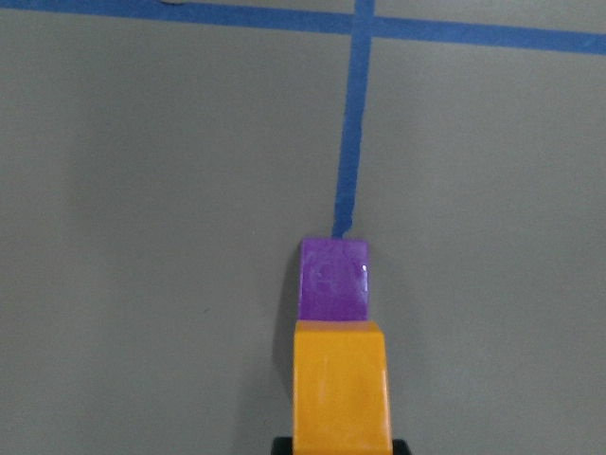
Give the depth of pixel 95,81 relative to the camera. In cm, please. Return JSON. -> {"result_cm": 22.2}
How far into the scene is pixel 559,376, counting from the camera? In cm, please. Return JSON. -> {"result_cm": 22.1}
Who is nearer to the camera, pixel 341,424 or pixel 263,151? Return JSON. -> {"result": "pixel 341,424"}
Estimate the true distance between pixel 559,376 and pixel 341,424. In cm, please. Return JSON. -> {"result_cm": 14.2}
